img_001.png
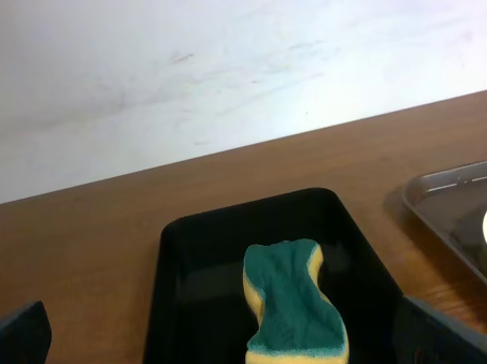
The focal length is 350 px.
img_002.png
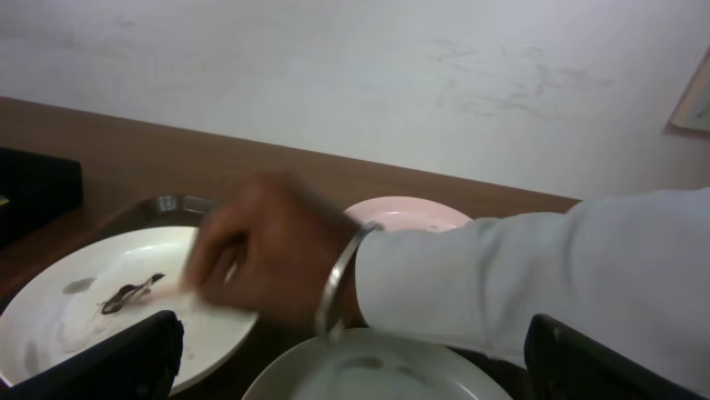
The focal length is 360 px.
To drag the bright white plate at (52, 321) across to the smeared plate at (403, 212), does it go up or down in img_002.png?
Up
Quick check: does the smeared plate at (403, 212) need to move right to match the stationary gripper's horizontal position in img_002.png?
No
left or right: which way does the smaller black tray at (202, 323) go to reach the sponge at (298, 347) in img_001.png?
Right
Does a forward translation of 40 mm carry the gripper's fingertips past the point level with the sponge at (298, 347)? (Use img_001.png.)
No
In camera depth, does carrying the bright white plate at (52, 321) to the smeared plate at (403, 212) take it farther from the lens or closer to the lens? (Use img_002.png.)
Farther
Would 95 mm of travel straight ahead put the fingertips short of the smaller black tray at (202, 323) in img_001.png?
Yes
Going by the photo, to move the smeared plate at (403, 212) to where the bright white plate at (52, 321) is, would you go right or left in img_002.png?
Left
